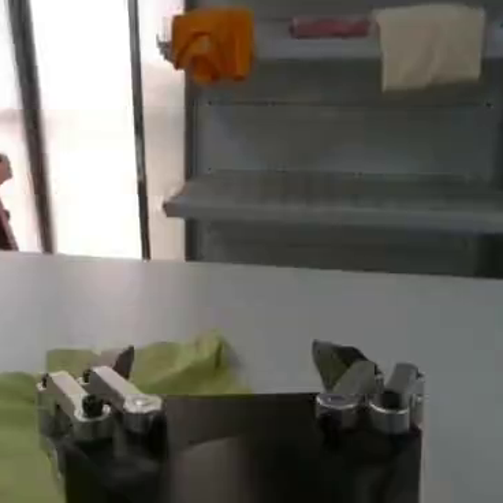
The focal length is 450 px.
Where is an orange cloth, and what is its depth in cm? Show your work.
Position in the image: (212, 37)
Edges: (172, 45), (253, 45)
Span in pixels = 253 - 172 = 81 px
Physical span: about 17.9 cm
Depth = focal length * physical span / span in pixels = 450 * 17.9 / 81 = 99.4 cm
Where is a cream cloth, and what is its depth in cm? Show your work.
Position in the image: (431, 33)
Edges: (382, 50), (482, 41)
Span in pixels = sqrt((482 - 382)^2 + (50 - 41)^2) = 100 px
Physical span: about 19.5 cm
Depth = focal length * physical span / span in pixels = 450 * 19.5 / 100 = 87.8 cm
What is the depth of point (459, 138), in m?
1.298
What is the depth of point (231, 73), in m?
0.983
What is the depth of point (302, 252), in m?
1.477
